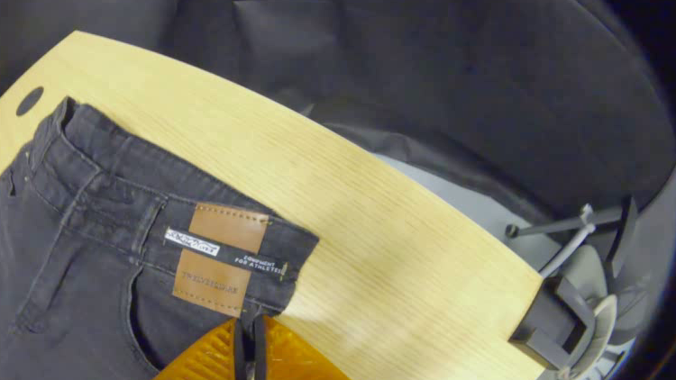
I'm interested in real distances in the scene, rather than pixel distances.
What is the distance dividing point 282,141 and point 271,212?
2.14 inches

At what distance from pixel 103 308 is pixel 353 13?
2.502ft

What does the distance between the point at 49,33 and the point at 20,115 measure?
0.816 feet

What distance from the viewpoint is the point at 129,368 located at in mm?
106

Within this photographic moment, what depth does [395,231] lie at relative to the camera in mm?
164

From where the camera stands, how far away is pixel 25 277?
10.6 cm

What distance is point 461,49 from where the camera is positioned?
578mm

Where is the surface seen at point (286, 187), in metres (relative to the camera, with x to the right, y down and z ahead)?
(-0.030, -0.002, 0.169)

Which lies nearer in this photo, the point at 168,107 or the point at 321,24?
the point at 168,107

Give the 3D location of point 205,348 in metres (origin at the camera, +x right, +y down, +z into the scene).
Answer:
(-0.050, 0.076, 0.095)

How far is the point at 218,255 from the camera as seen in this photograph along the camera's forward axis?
14.3 cm

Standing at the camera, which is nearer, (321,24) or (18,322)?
(18,322)

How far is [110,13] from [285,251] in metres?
0.601

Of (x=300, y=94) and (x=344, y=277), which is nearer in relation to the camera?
(x=344, y=277)

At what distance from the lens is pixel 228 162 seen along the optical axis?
173 mm

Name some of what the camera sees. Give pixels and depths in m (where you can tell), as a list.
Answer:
- metal stand [561, 305]
- wooden table [389, 232]: 0.164 m

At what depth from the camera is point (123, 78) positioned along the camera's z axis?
0.207 m

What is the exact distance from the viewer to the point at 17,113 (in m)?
0.192
